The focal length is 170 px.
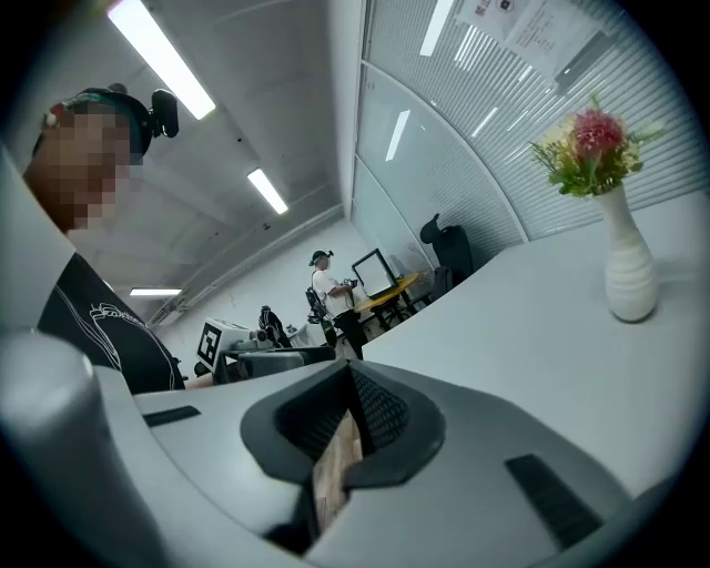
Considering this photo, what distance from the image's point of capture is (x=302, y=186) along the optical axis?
12.189 feet

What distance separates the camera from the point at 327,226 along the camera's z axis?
425.7cm

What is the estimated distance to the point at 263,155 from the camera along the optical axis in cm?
238.6

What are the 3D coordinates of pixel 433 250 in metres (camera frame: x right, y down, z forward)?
(0.796, -0.295, 1.579)

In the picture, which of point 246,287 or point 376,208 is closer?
point 376,208

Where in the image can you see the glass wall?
[444, 133]

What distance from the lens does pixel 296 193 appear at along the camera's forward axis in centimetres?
382.6

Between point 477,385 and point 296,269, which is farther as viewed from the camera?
point 296,269

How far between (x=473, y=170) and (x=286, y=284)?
4.19 meters

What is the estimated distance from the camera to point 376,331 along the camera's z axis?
325.7cm

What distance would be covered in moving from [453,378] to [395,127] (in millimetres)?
1586

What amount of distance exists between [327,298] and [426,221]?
139.4 centimetres

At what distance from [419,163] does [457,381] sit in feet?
4.53

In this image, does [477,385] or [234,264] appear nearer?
[477,385]

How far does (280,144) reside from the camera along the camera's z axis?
2358 mm

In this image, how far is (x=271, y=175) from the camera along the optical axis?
2.92m

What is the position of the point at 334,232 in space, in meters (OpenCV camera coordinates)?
(-0.503, -1.223, 4.243)

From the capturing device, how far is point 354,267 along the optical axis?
6.624 ft
